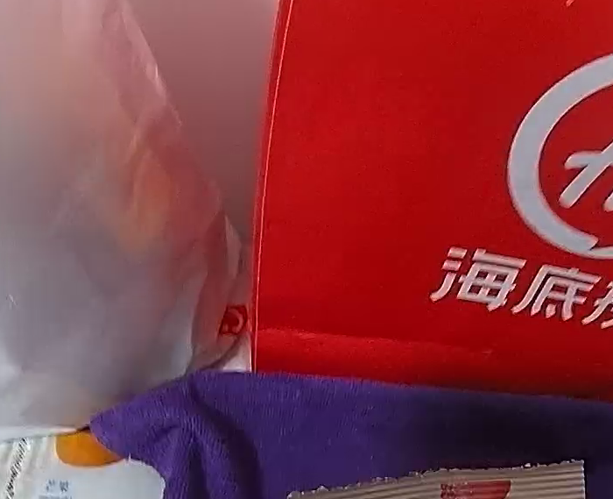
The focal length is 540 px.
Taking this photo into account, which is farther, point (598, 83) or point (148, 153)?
point (148, 153)

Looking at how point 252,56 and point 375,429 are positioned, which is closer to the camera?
point 375,429

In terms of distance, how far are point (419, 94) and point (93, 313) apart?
126mm

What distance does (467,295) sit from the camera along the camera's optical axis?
0.196 metres

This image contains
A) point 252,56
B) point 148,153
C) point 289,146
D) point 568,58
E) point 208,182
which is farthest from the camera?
point 252,56

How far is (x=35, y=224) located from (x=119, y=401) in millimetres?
97

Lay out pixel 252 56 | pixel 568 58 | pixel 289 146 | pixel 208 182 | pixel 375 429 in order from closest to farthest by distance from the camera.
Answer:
1. pixel 568 58
2. pixel 289 146
3. pixel 375 429
4. pixel 208 182
5. pixel 252 56

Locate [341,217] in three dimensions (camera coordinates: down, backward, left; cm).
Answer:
(-1.0, -17.4, -1.1)

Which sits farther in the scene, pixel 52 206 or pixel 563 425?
pixel 563 425

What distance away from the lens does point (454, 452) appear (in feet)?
0.706

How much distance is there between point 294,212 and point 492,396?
0.119m

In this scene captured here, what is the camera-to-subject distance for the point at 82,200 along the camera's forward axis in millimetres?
156

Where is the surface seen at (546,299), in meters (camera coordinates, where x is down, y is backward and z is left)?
(0.017, -0.194, -0.092)

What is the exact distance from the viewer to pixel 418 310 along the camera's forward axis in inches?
7.97

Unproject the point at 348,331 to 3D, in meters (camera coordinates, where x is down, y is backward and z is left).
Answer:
(0.033, -0.213, -0.017)

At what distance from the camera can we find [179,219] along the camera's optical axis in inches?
8.12

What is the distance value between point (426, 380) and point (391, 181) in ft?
0.335

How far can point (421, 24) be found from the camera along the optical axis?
0.421ft

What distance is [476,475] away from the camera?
0.098 metres

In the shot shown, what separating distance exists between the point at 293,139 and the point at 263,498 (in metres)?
0.136

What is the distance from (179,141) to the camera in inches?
8.34

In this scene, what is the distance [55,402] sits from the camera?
19.2 centimetres
